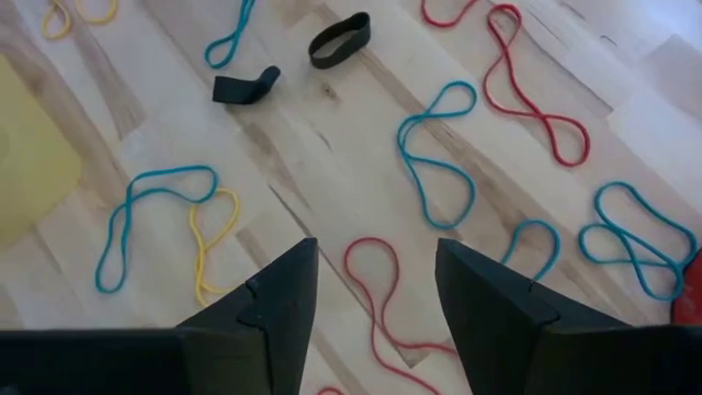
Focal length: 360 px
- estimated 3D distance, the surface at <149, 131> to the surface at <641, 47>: 15.5 in
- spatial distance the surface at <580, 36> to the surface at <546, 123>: 3.0 in
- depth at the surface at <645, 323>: 9.2 in
